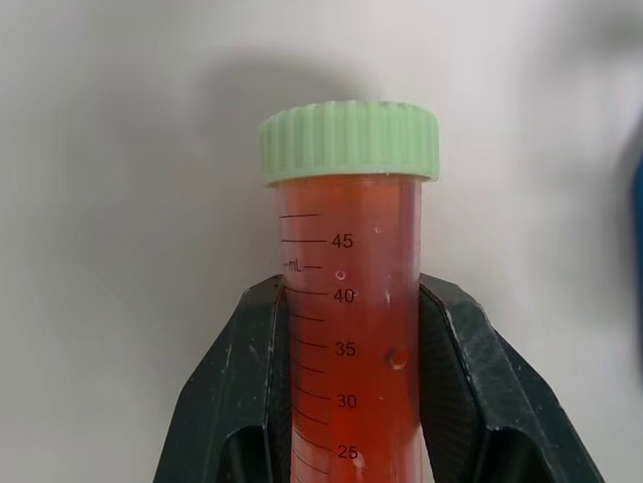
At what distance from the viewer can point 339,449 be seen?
0.262ft

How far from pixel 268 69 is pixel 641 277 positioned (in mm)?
98

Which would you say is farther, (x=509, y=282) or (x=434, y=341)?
(x=509, y=282)

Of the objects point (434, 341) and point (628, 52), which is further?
point (628, 52)

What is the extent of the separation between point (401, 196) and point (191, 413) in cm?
4.7

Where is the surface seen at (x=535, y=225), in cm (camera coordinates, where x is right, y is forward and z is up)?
(5.0, 10.6, 0.4)

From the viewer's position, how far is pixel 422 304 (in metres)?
0.082

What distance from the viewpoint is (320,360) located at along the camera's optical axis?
0.079 m

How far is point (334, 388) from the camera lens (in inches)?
3.09

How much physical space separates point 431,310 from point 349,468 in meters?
0.032

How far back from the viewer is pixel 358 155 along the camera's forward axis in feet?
0.239

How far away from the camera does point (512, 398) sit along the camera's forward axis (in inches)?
2.41

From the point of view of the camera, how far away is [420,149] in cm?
7.7

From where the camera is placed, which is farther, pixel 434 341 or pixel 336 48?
pixel 336 48

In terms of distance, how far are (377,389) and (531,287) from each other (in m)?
0.053

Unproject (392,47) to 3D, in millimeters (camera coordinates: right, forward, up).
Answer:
(16, 104, 44)

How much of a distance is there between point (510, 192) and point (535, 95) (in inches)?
0.87

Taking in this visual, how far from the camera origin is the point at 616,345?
0.110 metres

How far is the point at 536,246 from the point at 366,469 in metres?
0.064

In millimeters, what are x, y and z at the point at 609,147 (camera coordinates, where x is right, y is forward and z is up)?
(65, 103, 21)

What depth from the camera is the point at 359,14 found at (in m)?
0.104
